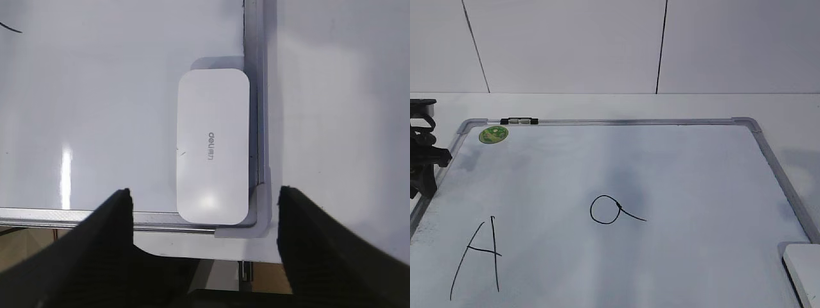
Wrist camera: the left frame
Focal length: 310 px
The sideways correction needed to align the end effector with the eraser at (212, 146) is 1.0 cm to the right.
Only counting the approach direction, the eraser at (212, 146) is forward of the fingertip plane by 13.6 cm.
